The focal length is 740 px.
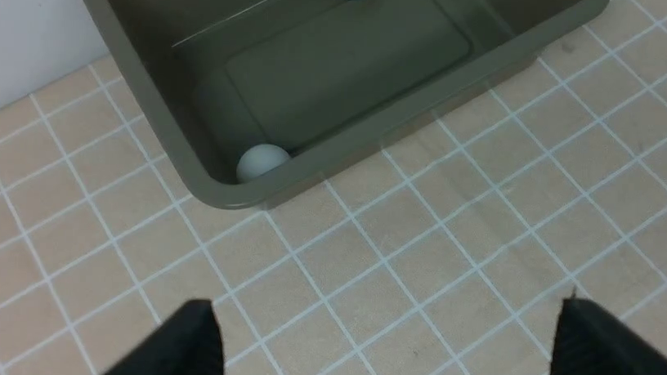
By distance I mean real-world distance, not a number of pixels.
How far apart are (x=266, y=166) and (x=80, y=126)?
158 mm

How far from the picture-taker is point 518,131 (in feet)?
1.776

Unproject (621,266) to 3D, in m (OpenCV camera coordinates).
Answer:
(0.193, 0.053, 0.490)

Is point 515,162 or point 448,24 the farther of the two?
point 448,24

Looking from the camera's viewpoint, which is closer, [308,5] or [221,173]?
[221,173]

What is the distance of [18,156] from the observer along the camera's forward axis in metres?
0.543

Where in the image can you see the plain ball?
(261, 160)

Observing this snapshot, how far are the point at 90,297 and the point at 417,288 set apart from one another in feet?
0.699

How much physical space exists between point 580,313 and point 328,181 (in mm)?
422

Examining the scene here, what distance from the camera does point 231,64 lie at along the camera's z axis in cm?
57.2

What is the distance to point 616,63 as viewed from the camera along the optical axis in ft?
1.862

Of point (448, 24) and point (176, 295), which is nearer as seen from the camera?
point (176, 295)

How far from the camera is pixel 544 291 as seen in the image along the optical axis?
484 mm

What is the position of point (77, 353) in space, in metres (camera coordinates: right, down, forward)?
(-0.160, 0.104, 0.476)

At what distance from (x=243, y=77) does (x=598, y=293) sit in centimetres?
30.1

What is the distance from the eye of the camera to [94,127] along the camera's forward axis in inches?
21.73

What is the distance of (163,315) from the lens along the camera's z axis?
484 millimetres

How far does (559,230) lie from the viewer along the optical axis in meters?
0.503
